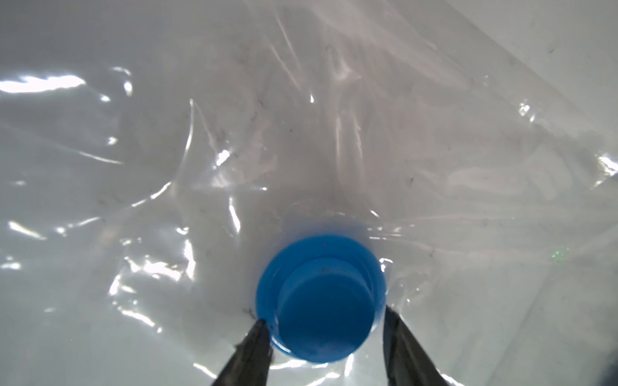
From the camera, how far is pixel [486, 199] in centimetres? 11.2 centimeters
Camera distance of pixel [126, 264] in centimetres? 10.1 centimeters
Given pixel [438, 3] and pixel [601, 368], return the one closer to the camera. pixel [438, 3]
